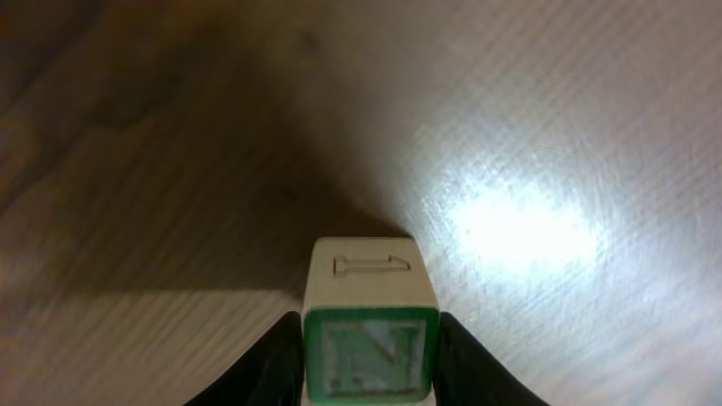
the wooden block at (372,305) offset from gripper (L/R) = 0.1 in right.
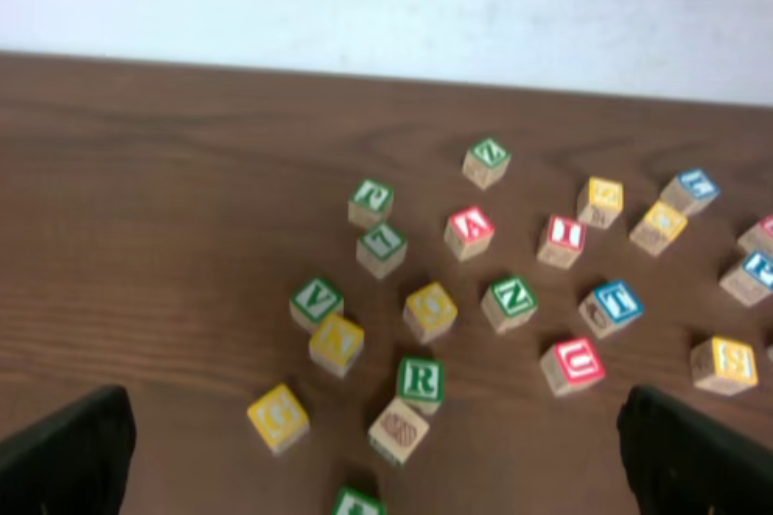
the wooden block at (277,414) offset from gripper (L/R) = 2.5 in left.
